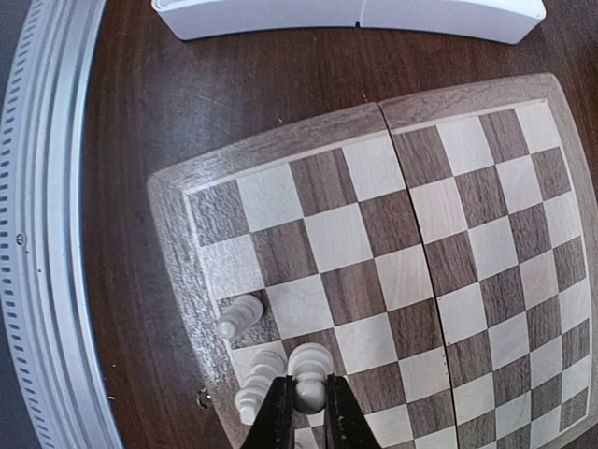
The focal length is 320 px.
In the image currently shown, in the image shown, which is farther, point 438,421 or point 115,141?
point 115,141

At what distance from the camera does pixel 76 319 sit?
200 mm

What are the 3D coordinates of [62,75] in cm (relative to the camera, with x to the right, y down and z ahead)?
(-21.7, -13.1, 20.6)

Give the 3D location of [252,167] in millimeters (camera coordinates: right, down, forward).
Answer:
(-28, -29, 169)

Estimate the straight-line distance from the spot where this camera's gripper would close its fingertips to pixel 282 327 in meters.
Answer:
0.08

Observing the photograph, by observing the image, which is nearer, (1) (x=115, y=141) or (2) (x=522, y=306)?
(2) (x=522, y=306)

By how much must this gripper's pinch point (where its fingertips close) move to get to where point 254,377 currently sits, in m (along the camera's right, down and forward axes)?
(-0.025, 0.019, 0.045)

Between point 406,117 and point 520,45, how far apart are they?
0.14 meters

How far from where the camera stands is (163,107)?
0.20m

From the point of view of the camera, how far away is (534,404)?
0.15 meters

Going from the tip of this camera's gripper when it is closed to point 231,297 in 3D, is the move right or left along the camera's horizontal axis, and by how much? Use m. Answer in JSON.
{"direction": "left", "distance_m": 0.042}

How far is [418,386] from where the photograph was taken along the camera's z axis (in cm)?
16.0

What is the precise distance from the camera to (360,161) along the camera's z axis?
16.5 cm

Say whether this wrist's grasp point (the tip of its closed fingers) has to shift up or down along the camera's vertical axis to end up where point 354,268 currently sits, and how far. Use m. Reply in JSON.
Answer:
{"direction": "up", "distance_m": 0.030}

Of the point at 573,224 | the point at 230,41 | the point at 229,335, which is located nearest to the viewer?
the point at 229,335

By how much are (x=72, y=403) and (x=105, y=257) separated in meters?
0.15

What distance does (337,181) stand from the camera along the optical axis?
16.6cm

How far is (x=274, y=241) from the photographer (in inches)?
6.59

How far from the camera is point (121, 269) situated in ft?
0.65

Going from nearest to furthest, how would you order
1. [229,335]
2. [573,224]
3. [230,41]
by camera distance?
1. [229,335]
2. [573,224]
3. [230,41]

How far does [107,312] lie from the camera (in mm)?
198

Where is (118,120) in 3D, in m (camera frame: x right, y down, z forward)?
(-0.138, -0.076, 0.201)

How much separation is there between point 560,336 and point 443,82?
191 mm

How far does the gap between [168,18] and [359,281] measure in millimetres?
203

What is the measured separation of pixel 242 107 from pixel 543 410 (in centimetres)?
30.0

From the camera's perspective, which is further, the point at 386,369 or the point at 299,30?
the point at 299,30

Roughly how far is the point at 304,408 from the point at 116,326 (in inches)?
7.06
